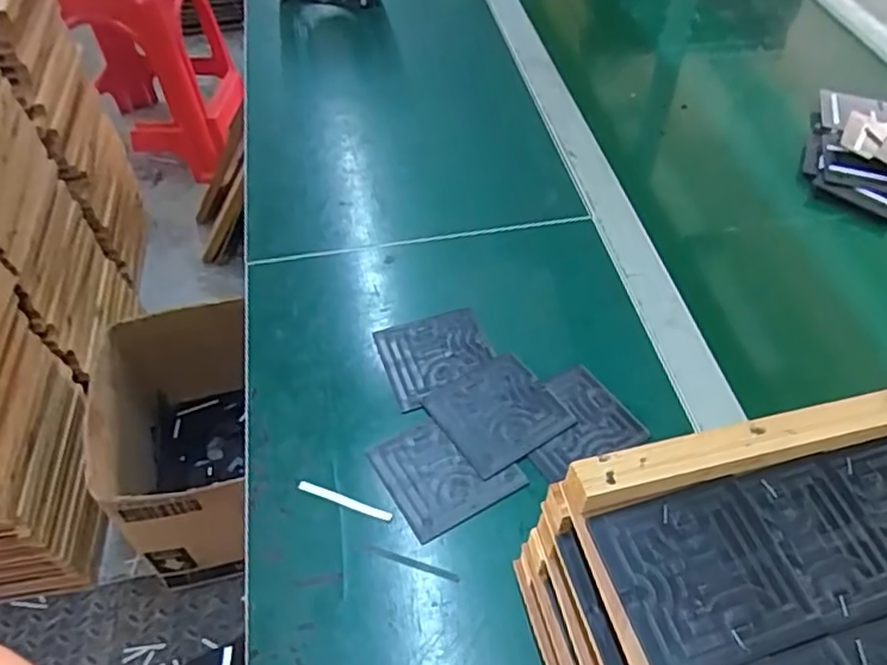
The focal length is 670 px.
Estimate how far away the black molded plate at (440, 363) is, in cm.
49.6
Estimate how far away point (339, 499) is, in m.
0.424
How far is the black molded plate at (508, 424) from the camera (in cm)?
46.7
